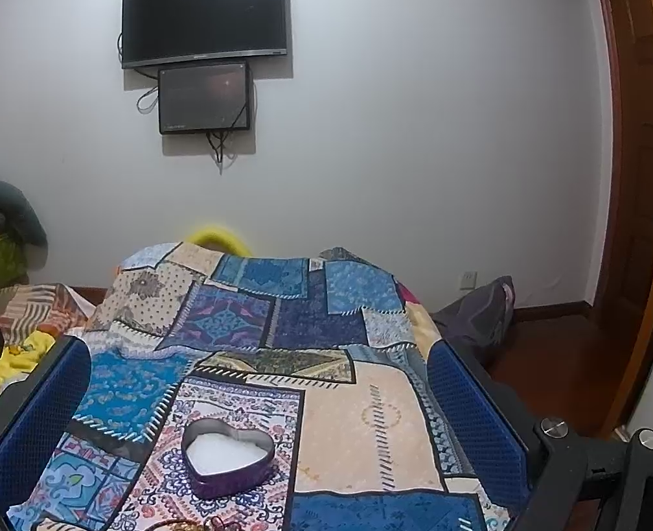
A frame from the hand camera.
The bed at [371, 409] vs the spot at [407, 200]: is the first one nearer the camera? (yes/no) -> yes
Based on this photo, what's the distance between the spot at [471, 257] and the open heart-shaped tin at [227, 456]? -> approx. 169.0 centimeters
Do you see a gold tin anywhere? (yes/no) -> no
